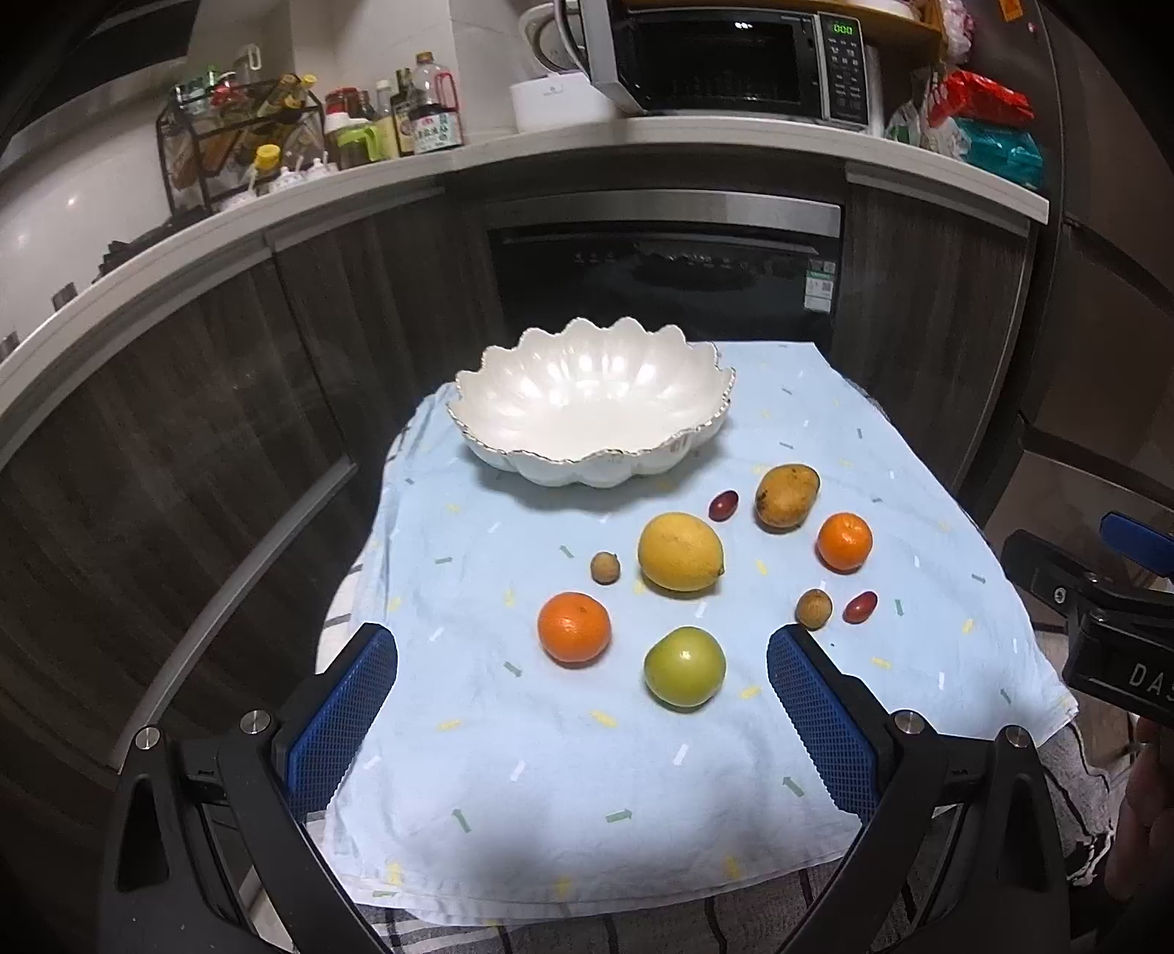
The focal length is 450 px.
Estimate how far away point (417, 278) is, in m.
0.63
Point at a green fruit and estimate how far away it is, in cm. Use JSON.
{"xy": [684, 666], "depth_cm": 22.8}
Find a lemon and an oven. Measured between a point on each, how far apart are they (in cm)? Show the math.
Lemon: at (680, 551), depth ≈ 28.9 cm
Oven: at (660, 279), depth ≈ 65.0 cm
Offset in the image plane ≈ 38.8 cm
Depth offset = 65.0 - 28.9 = 36.1 cm
Distance = √(offset in the image plane² + depth offset²) = √(38.8² + 36.1²) = 53.0 cm
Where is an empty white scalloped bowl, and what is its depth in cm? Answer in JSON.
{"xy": [587, 400], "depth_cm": 51.1}
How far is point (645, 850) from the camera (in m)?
0.19
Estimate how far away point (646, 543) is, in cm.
30.4
